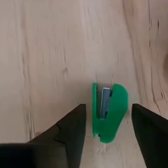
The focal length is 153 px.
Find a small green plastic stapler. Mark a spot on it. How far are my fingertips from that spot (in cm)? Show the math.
Where the fingertips would meet: at (111, 109), depth ≈ 10.9 cm
Small green plastic stapler: at (110, 111), depth ≈ 10.5 cm
Forward = object depth − fingertip depth = 10.5 − 10.9 = -0.4 cm
Right of the fingertips ≈ -0.1 cm
Down from the fingertips ≈ 0.1 cm
Total distance = √(forward² + right² + down²) = √((-0.4)² + (-0.1)² + 0.1²) = 0.4 cm
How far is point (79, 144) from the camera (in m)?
0.082
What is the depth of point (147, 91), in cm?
11.4
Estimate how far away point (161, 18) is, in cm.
11.6
